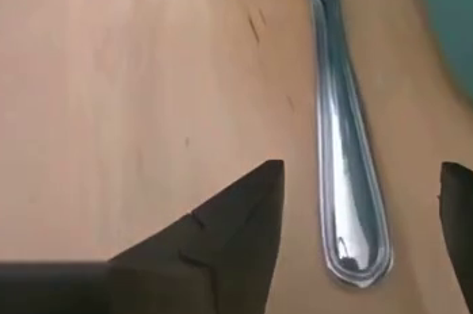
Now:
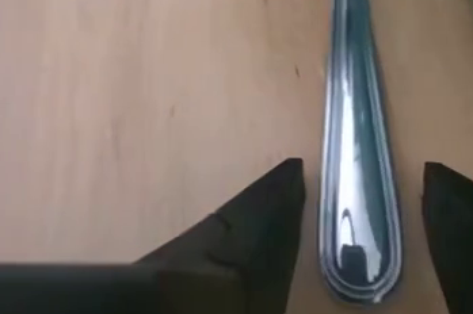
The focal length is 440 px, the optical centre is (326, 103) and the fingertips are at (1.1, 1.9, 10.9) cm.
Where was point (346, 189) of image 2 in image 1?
[340, 197]
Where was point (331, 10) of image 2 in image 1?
[314, 46]
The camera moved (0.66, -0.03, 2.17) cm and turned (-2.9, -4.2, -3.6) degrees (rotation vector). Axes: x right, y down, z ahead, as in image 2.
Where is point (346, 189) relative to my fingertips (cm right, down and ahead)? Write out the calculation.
Match in image 1: (340, 197)
Lens distortion: small
With the camera's turn undone = (340, 197) rotated by (2.9, 4.2, 3.6) degrees = (367, 176)
Disparity in x = 367 - 346 = 21 px
Pixels from centre = 367 - 326 = 41 px
Depth = (focal length * move right - pixels from centre * move ahead) / disparity = (440 * 0.66 - 41 * 2.17) / 21 = (290.4 - 88.97) / 21 = 201.43 / 21 = 9.6 cm
Right of the camera = (x - centre x) * depth / focal length = (346 - 326) * 9.6 / 440 = 0.4 cm
Down from the camera = (y - centre y) * depth / focal length = (189 - 103) * 9.6 / 440 = 1.9 cm
From the fingertips = (right, down, depth) - fingertips = (0.4, 1.9, 9.6) - (1.1, 1.9, 10.9) = (-0.7, 0.0, -1.3) cm
Between the fingers? yes
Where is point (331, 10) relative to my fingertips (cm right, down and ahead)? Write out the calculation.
Match in image 1: (314, 46)
Lens distortion: small
With the camera's turn undone = (314, 46) rotated by (2.9, 4.2, 3.6) degrees = (351, 23)
Disparity in x = 351 - 331 = 20 px
Pixels from centre = 351 - 326 = 25 px
Depth = (focal length * move right - pixels from centre * move ahead) / disparity = (440 * 0.66 - 25 * 2.17) / 20 = (290.4 - 54.25) / 20 = 236.15 / 20 = 11.8 cm
Right of the camera = (x - centre x) * depth / focal length = (331 - 326) * 11.8 / 440 = 0.1 cm
Down from the camera = (y - centre y) * depth / focal length = (10 - 103) * 11.8 / 440 = -2.5 cm
From the fingertips = (right, down, depth) - fingertips = (0.1, -2.5, 11.8) - (1.1, 1.9, 10.9) = (-1.0, -4.4, 0.9) cm
Between the fingers? no
